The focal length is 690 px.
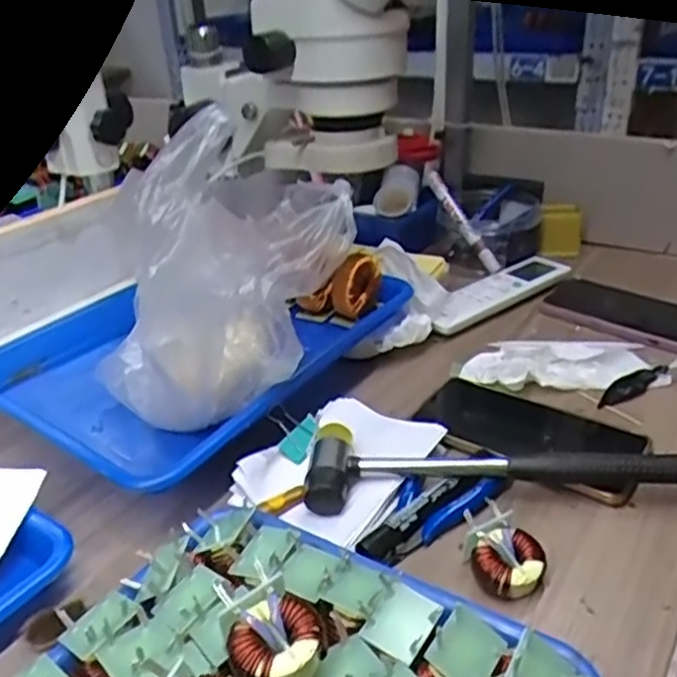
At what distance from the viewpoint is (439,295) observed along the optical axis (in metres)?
0.63

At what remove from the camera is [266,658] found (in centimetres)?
29.6

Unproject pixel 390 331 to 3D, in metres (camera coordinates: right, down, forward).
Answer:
(0.046, -0.007, 0.611)

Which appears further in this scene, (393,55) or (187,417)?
(393,55)

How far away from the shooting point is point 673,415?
57.2 cm

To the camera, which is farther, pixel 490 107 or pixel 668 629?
pixel 490 107

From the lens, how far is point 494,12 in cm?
76.9

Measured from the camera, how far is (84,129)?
0.74m

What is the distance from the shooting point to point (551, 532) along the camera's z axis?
17.24 inches

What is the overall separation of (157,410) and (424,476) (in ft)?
0.62

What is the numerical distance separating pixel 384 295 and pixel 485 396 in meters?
0.14

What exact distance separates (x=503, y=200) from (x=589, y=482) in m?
0.45

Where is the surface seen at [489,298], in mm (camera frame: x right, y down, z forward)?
(149, -40, 682)

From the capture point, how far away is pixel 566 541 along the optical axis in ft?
1.42

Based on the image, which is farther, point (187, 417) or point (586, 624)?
point (187, 417)

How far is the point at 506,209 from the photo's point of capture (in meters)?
0.82

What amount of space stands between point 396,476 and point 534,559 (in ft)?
0.35

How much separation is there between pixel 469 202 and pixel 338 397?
15.21 inches

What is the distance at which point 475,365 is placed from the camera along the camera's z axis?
0.59 m

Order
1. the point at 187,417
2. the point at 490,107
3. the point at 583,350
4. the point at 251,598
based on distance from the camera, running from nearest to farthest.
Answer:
the point at 251,598
the point at 187,417
the point at 583,350
the point at 490,107

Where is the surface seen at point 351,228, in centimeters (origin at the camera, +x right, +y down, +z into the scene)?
(0.9, -7.7, 47.9)

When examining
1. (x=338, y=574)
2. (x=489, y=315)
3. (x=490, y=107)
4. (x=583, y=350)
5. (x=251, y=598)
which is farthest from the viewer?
(x=490, y=107)

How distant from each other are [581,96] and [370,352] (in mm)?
999
